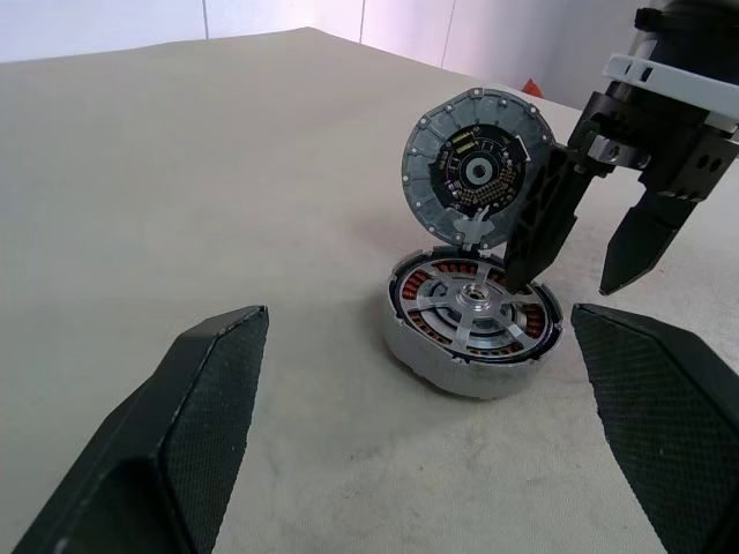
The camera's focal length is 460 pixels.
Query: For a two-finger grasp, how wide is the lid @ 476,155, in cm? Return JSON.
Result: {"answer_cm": 6.7}
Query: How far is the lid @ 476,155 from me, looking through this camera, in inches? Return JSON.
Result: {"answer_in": 9.2}
